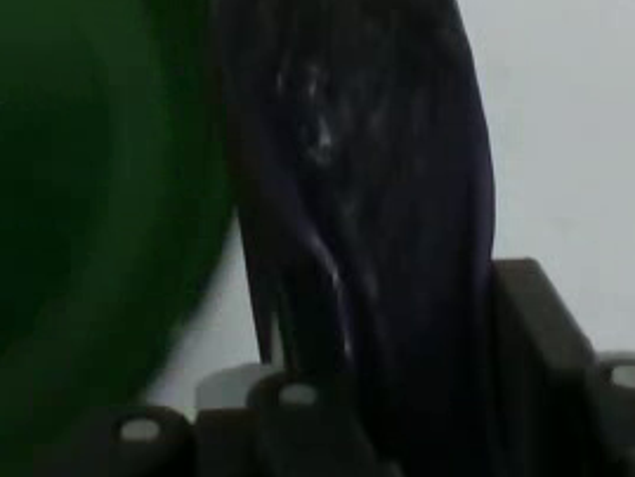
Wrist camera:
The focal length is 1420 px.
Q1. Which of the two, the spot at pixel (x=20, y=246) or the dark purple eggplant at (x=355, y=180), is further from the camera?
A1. the spot at pixel (x=20, y=246)

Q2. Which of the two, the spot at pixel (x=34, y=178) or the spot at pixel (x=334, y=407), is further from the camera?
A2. the spot at pixel (x=34, y=178)

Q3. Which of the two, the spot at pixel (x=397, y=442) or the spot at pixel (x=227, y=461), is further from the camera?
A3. the spot at pixel (x=397, y=442)

